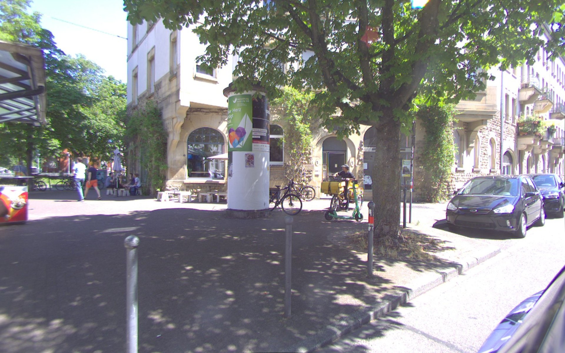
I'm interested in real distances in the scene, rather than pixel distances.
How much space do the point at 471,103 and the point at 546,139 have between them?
17.9 metres

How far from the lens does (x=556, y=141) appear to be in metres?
27.5

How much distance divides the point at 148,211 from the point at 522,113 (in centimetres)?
2817

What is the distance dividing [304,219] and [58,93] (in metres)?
17.0

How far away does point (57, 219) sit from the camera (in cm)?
774

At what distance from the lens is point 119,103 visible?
34.1m

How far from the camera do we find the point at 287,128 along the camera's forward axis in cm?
1437

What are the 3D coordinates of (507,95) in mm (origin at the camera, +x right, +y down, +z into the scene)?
(16458, -5389, 21007)

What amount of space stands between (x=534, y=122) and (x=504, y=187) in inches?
719

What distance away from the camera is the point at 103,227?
6.87 m

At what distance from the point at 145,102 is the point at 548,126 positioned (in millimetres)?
32959

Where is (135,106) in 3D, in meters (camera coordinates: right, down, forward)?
(-9.03, -4.03, 18.45)

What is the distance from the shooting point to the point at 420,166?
49.0 ft

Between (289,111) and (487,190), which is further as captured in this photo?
(289,111)

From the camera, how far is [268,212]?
912 centimetres

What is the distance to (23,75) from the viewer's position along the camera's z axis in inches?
169

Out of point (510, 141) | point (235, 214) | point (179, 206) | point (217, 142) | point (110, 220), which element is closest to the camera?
point (110, 220)

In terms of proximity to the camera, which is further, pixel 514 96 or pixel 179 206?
pixel 514 96

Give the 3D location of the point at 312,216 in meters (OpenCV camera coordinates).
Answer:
(1.05, 1.28, 9.02)

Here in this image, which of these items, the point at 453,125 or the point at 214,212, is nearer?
the point at 214,212

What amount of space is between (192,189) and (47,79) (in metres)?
9.84

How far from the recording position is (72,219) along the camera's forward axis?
780 cm

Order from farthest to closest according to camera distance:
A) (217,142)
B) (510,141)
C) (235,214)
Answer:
(510,141) > (217,142) > (235,214)
